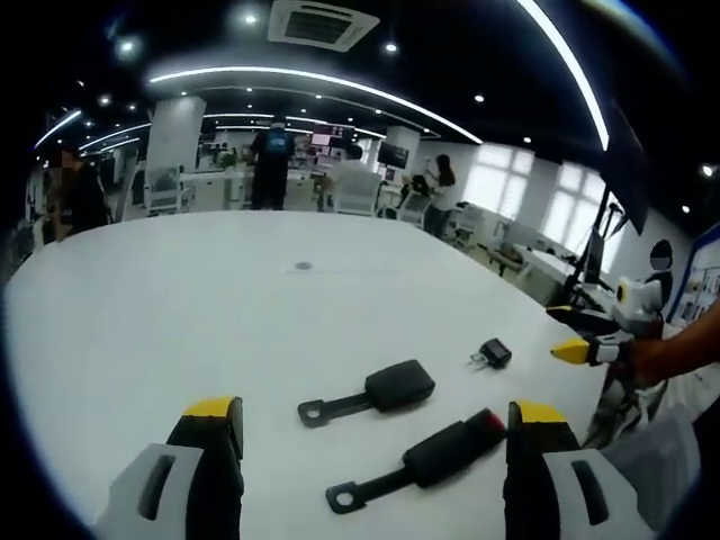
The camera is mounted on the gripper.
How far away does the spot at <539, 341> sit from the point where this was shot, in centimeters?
45.9 centimeters
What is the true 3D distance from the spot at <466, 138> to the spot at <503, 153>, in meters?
1.163 meters
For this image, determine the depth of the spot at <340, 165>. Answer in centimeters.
267.5 centimeters
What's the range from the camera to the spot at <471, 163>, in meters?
4.872 meters
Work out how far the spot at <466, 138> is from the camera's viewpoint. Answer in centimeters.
483.3 centimeters
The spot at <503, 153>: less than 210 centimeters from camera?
No
